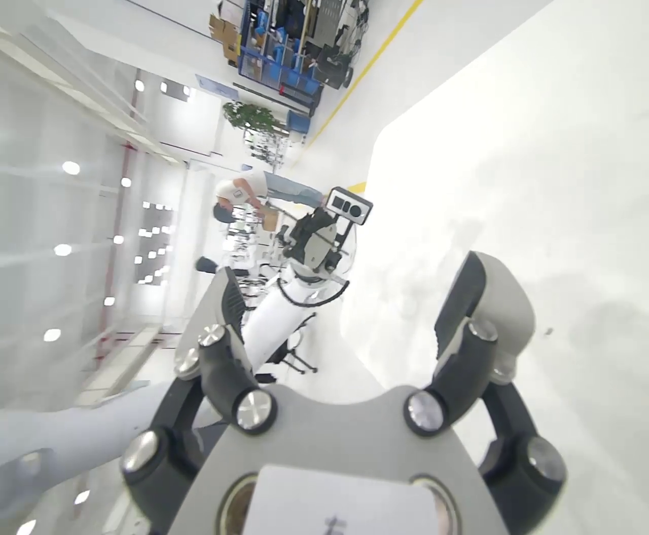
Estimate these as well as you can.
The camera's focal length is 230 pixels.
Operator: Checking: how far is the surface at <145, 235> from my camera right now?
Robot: 522.1 cm
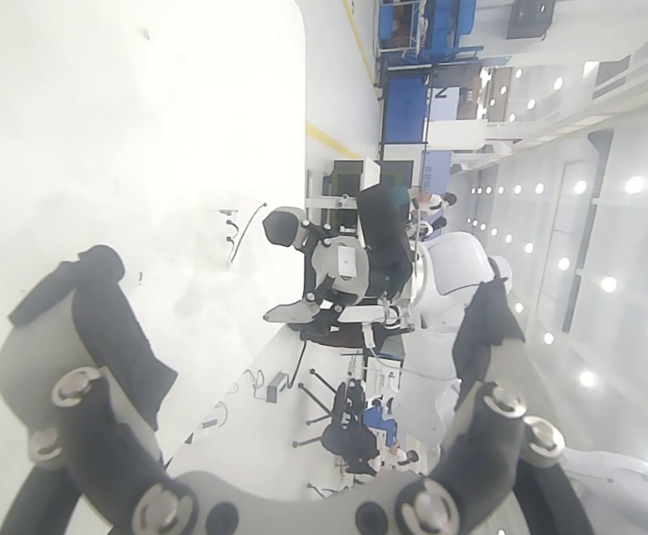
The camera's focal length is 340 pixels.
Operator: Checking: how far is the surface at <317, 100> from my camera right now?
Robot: 296.0 cm
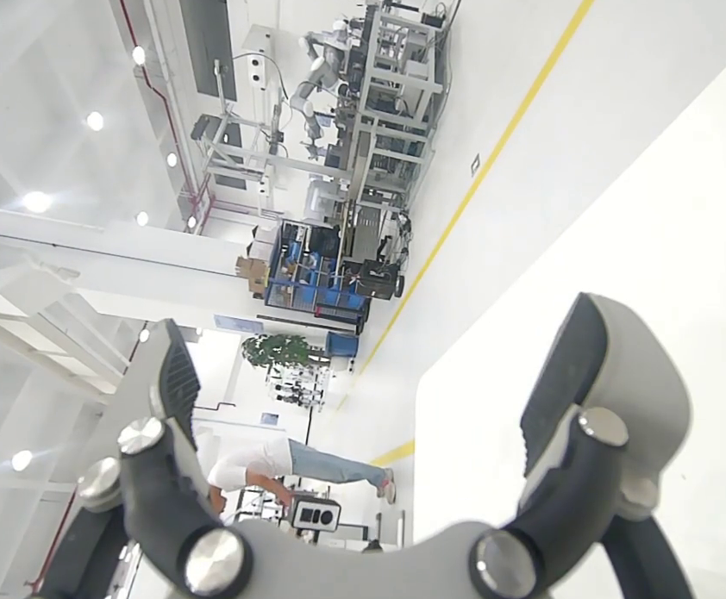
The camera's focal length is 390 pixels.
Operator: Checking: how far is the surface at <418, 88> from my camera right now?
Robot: 378.1 cm
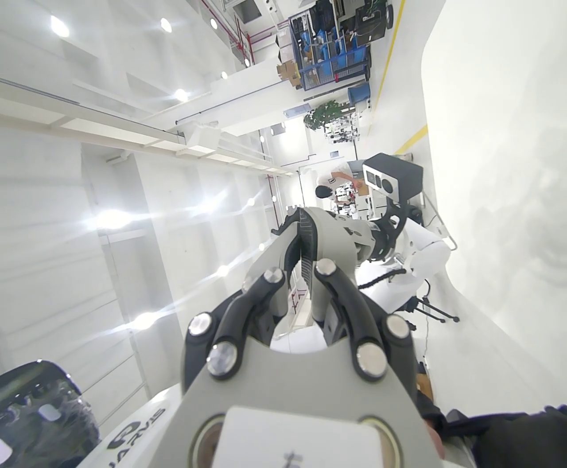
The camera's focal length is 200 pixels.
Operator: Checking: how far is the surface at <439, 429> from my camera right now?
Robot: 63.1 cm
